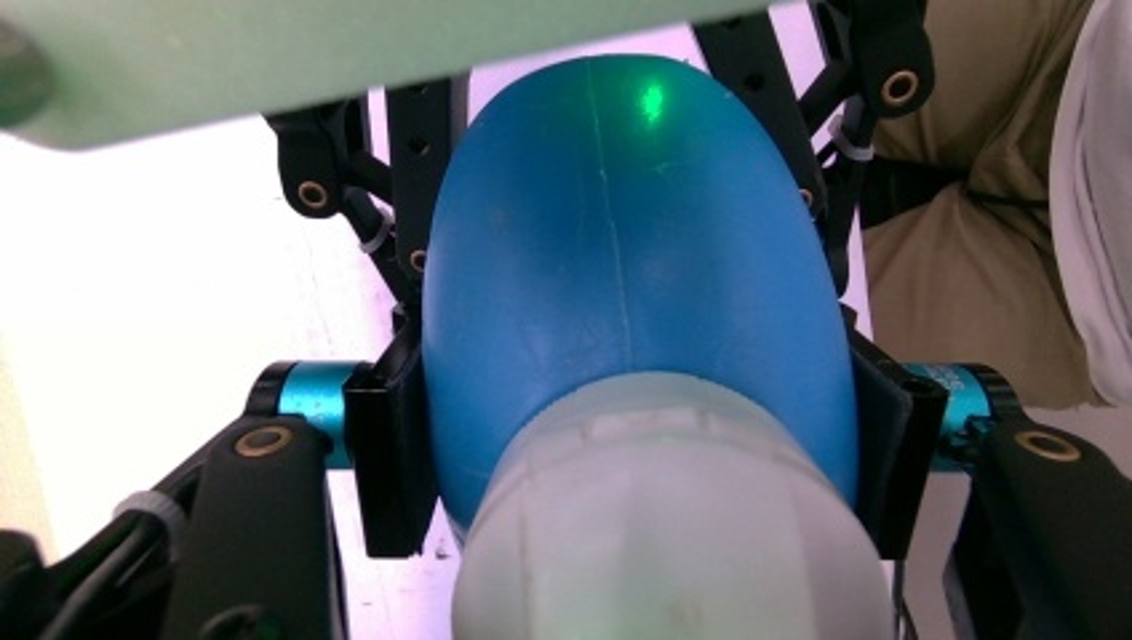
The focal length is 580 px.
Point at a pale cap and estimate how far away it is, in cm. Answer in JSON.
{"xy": [668, 521], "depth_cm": 5.3}
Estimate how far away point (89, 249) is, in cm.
34.3
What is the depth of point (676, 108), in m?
0.078
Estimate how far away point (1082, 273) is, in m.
0.378
